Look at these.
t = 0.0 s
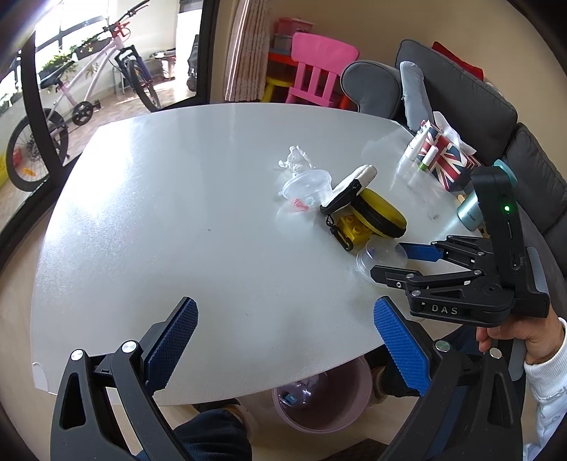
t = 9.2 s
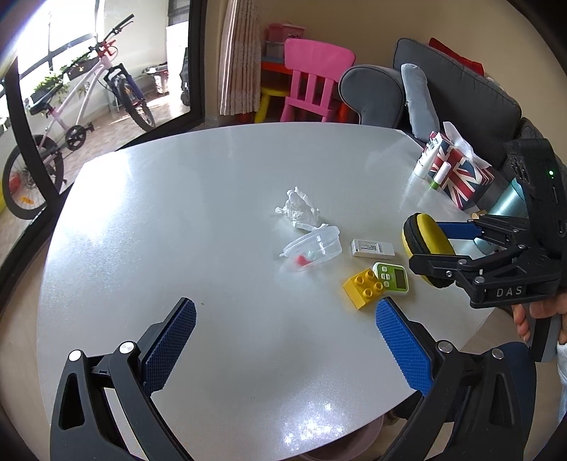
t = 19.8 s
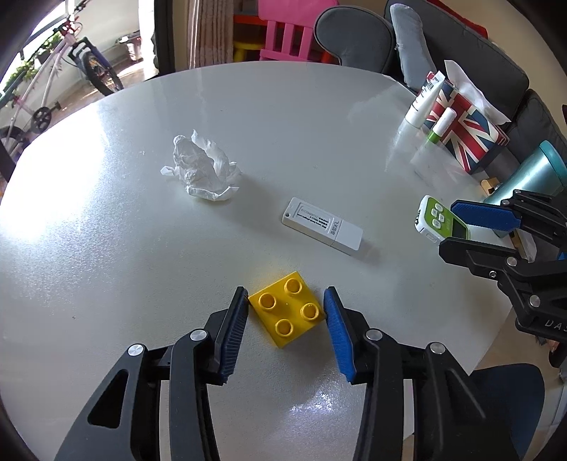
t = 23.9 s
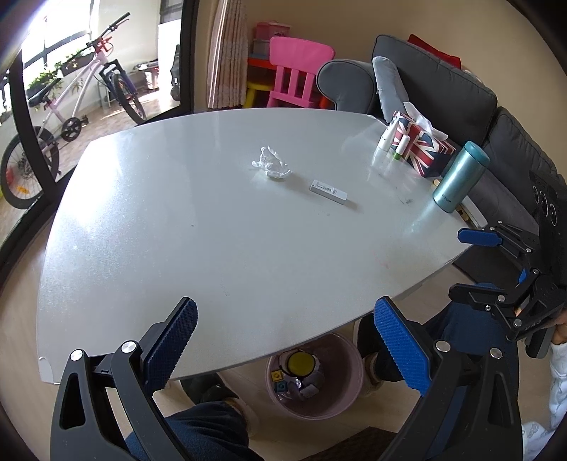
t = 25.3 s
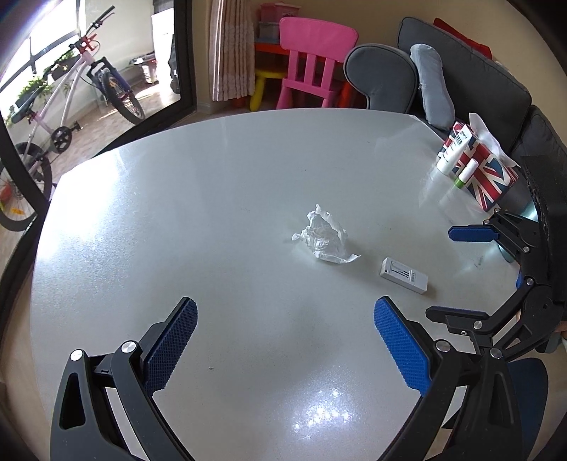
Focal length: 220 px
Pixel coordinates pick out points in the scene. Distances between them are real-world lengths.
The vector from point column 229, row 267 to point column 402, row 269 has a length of 6.7 inches.
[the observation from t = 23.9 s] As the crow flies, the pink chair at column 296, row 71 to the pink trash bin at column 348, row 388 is 53.4 inches.
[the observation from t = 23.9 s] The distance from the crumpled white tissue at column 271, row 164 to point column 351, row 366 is 18.0 inches.
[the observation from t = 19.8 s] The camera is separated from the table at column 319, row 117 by 8.8 inches.
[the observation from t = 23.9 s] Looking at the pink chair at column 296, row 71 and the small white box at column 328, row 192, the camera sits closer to the small white box.
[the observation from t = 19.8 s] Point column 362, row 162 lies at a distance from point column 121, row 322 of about 9.6 inches.
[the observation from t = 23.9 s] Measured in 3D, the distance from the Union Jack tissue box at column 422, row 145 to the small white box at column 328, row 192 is 12.3 inches.
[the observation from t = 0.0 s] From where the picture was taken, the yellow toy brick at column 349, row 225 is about 9.5 inches away.
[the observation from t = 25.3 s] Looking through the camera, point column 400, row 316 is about 3.4 inches away.
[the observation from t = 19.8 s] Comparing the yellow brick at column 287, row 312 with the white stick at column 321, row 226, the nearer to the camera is the yellow brick.
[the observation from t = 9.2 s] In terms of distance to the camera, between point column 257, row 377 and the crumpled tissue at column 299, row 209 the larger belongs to the crumpled tissue at column 299, row 209.
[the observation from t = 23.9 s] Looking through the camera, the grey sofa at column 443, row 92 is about 28.1 inches away.
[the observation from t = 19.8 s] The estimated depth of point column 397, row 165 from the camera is 8.3 inches.
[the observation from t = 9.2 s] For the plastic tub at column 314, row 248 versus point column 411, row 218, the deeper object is the plastic tub at column 314, row 248.
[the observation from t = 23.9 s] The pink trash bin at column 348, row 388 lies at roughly 15.6 inches from the camera.
